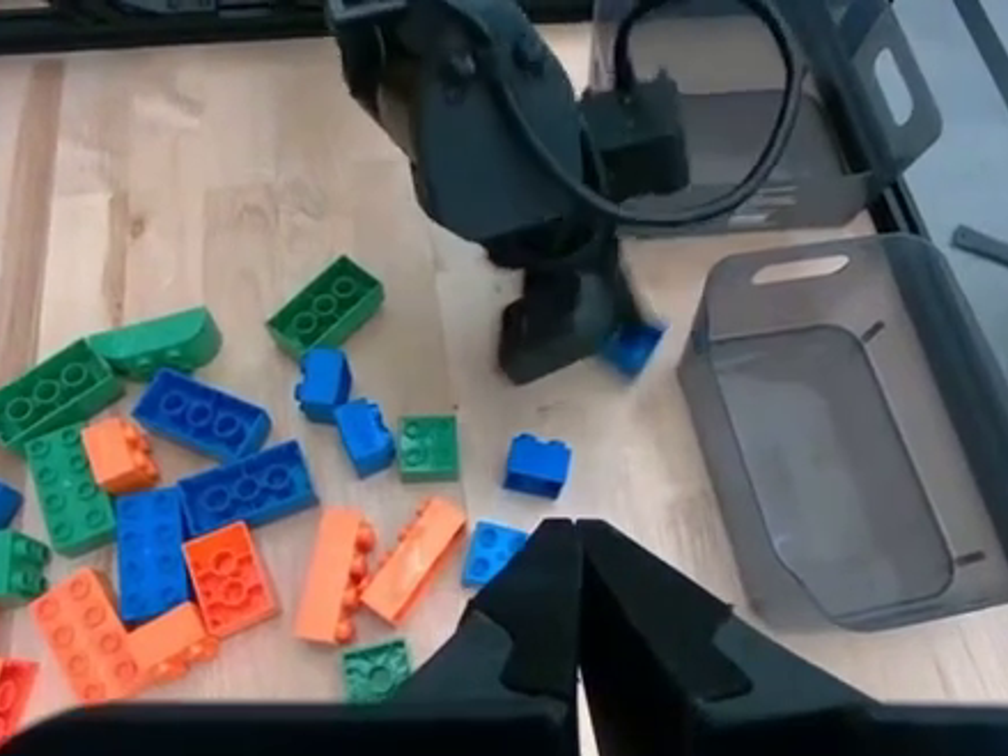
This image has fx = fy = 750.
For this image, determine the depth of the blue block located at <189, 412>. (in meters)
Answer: 0.393
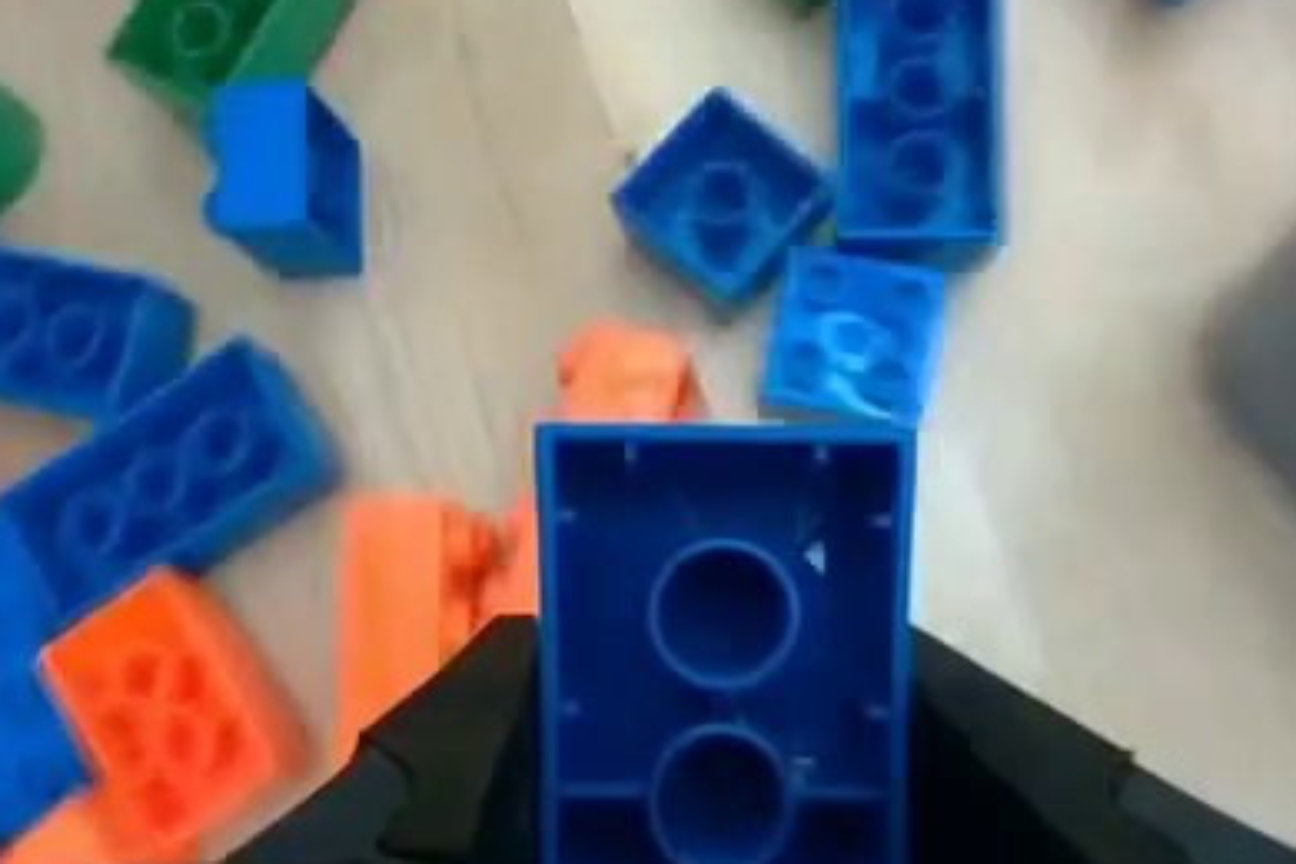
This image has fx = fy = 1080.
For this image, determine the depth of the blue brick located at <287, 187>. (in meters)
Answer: 0.215
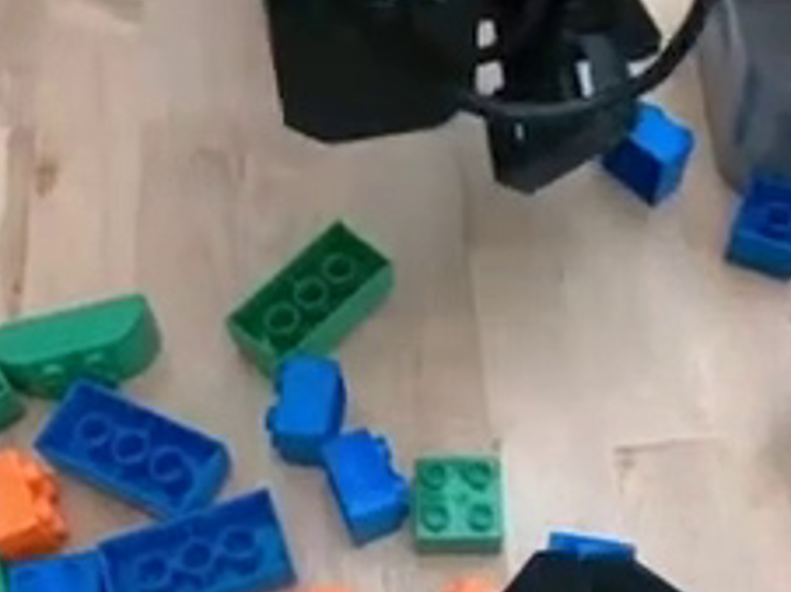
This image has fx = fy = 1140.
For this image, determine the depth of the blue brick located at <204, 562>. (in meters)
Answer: 0.406
